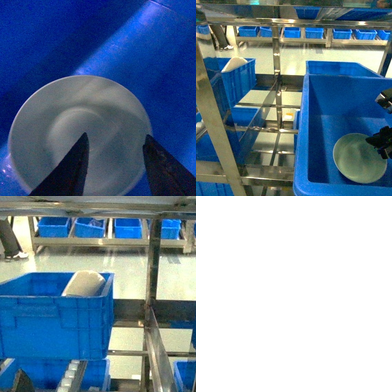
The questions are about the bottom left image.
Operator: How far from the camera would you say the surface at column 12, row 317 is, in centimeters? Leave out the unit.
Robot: 67.6
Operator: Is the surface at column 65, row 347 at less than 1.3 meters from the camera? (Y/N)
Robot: Y
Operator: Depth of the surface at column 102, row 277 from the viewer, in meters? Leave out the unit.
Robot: 0.971
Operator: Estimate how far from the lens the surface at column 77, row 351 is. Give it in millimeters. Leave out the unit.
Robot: 684
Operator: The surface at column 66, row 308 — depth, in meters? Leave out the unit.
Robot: 0.656
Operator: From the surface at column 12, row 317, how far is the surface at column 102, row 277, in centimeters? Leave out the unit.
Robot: 38.1
